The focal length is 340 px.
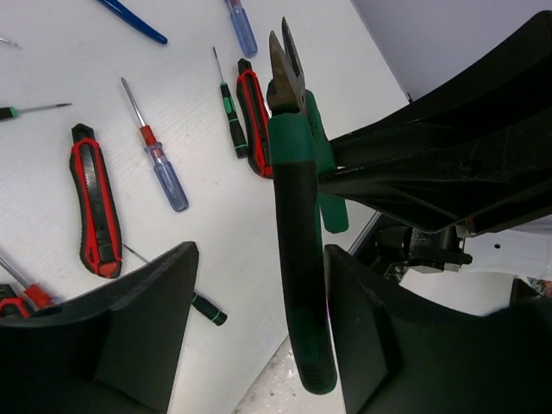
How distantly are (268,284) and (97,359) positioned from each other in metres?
0.394

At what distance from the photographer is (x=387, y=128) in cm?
17.0

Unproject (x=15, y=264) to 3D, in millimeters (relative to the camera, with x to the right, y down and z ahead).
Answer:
(-242, 49, 313)

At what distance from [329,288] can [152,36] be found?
1.225 ft

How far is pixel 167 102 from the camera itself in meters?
0.395

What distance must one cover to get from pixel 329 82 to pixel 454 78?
0.395 metres

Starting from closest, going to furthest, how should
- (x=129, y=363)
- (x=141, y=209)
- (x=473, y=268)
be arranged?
(x=129, y=363)
(x=141, y=209)
(x=473, y=268)

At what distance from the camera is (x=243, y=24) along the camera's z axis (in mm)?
437

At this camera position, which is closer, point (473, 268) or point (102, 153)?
point (102, 153)

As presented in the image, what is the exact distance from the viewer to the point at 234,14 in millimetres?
434

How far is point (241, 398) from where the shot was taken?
0.424 metres

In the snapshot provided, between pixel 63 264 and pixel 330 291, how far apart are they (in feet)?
0.996

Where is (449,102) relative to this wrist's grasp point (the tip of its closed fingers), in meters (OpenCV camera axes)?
(0.087, -0.068, 0.005)

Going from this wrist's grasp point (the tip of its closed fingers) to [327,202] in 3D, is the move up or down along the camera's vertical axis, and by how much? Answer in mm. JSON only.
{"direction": "up", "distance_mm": 23}

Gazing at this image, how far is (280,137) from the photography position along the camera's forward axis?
0.120 m

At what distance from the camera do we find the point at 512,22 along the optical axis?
0.495 meters

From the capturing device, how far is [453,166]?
14.8cm

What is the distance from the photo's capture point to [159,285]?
0.336 ft

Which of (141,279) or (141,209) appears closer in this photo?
(141,279)

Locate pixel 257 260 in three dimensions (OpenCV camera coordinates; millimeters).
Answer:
(-20, 63, 447)

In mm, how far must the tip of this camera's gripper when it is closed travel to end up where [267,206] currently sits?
310

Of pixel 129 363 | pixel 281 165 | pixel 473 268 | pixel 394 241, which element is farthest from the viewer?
pixel 394 241

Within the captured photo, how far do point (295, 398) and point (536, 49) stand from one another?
18.48 inches

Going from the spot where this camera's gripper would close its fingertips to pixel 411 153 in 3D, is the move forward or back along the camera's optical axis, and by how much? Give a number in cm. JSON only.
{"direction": "forward", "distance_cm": 2.6}

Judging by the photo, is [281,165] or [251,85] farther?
[251,85]

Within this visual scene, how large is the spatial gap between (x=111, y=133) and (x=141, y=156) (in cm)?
3.8

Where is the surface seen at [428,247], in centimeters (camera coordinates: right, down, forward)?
(20.8, 4.8, 44.8)
